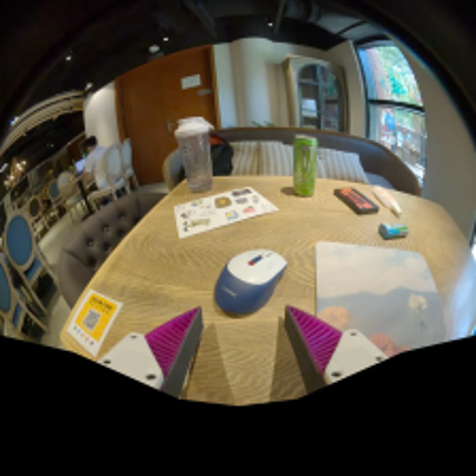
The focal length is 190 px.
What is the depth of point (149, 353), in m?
0.08
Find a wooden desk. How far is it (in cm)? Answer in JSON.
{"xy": [181, 266], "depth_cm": 28.3}
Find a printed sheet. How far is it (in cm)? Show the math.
Position in the image: (224, 209)
Opposite edges: (177, 222), (263, 198)
Apparent size = √((263 − 177)² + (222 − 198)²) = 89 px
True size ≈ 21.1 cm
Depth = focal length × true size ÷ apparent size = 190 × 21.1 ÷ 89 = 45.0 cm
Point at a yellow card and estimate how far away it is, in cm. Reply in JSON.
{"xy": [94, 319], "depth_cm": 19.7}
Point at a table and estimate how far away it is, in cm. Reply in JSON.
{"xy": [160, 266], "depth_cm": 28.7}
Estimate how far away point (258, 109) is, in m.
2.30
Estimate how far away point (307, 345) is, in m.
0.09
